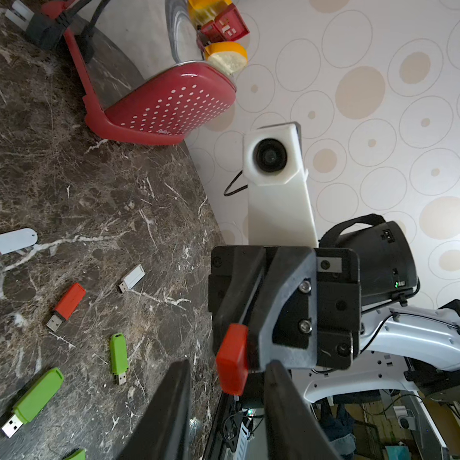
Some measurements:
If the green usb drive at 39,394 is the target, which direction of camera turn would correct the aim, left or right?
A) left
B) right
A
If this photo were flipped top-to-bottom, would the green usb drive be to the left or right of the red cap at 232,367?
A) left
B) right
A
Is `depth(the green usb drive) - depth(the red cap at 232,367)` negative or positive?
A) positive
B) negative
A
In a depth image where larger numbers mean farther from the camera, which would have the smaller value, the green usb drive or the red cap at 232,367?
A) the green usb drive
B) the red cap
B
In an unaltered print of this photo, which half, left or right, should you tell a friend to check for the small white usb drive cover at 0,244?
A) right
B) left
B
